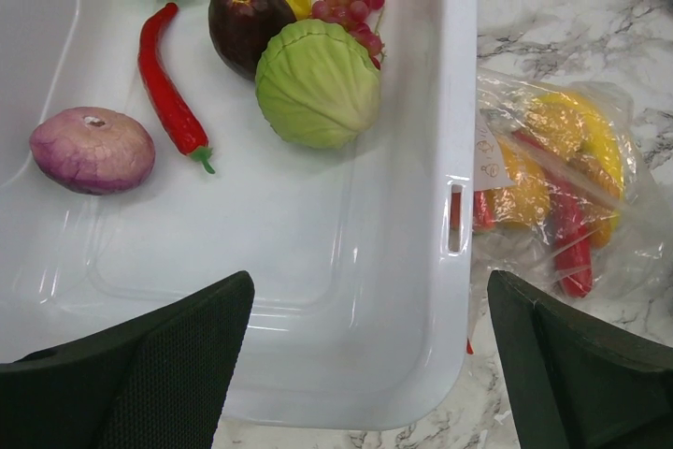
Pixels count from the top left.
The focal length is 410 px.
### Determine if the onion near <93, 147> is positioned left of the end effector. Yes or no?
yes

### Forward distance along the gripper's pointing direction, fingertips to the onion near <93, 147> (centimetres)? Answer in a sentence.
Counting only the direction the gripper points, the onion near <93, 147> is ahead of the jaw tips by 14.3 centimeters.

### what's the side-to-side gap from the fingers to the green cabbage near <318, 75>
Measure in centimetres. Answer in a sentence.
The off-center distance of the green cabbage near <318, 75> from the gripper centerline is 4.2 centimeters left.

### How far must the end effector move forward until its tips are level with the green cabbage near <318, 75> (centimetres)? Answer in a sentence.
For the fingertips to be even with the green cabbage near <318, 75>, the arm must advance 18.5 centimeters.

